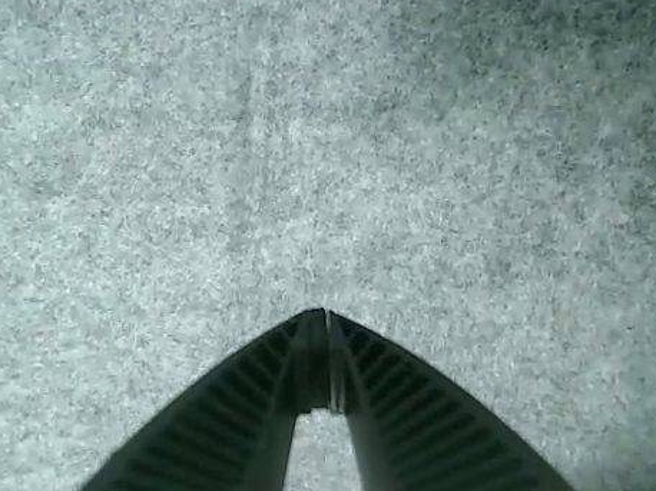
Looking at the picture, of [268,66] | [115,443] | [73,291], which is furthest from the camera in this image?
[115,443]

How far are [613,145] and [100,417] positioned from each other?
0.20 meters

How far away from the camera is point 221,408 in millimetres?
101

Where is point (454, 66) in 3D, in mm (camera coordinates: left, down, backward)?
(-38, -54, -190)

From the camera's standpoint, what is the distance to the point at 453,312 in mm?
216

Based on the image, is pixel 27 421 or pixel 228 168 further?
pixel 27 421

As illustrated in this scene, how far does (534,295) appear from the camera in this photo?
0.697ft

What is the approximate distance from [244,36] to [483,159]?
82mm

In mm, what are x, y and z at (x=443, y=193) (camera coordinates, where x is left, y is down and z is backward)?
(-37, -16, -204)

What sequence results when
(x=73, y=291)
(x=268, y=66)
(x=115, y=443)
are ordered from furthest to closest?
(x=115, y=443) > (x=73, y=291) > (x=268, y=66)

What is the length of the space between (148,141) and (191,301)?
0.183 ft

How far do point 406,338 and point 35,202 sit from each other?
130 mm

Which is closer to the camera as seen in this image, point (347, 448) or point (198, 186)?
point (198, 186)

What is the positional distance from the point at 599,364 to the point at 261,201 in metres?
0.13

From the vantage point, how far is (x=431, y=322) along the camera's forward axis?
0.22 metres

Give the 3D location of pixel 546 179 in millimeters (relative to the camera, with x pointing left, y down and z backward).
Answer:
(-69, -21, -200)

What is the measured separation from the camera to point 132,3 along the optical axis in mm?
192

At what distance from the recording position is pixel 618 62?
0.609 feet

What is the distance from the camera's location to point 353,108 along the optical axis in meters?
0.20

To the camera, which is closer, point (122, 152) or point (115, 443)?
point (122, 152)

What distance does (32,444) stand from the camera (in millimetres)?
250

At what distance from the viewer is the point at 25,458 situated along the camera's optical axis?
253mm

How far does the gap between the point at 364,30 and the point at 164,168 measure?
0.251ft
